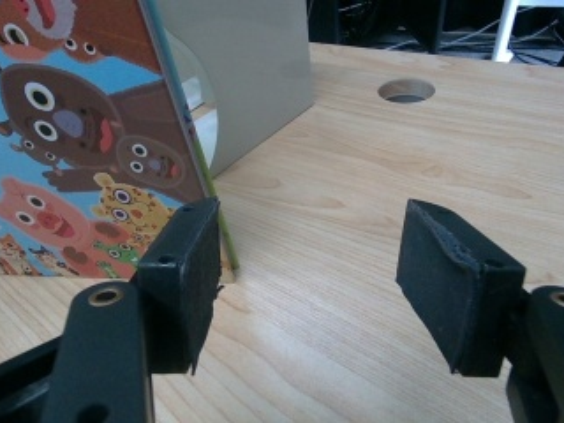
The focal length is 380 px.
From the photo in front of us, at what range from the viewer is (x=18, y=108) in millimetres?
158

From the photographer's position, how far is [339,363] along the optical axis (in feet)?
0.566

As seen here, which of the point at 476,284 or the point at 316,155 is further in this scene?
the point at 316,155

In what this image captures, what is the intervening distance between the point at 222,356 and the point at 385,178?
0.511ft

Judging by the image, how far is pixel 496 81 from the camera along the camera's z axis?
339 mm

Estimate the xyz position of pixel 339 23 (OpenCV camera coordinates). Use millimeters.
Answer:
(231, -759, 1547)

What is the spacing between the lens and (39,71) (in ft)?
0.478

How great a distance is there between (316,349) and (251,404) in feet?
0.123

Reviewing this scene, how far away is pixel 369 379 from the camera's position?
166 millimetres

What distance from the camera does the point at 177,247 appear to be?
0.248ft

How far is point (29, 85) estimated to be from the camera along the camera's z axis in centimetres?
15.0

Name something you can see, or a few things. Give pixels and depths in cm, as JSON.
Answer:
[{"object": "picture book", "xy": [39, 133], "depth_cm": 16.5}]

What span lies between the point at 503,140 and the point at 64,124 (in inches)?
10.89

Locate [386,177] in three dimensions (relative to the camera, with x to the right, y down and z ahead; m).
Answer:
(0.071, -0.023, 0.263)

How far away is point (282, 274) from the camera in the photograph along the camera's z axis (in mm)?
214

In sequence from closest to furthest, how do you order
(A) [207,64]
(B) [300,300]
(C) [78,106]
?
(C) [78,106] → (B) [300,300] → (A) [207,64]

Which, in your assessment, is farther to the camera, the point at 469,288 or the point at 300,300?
the point at 300,300

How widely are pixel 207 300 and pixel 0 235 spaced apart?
0.191 meters
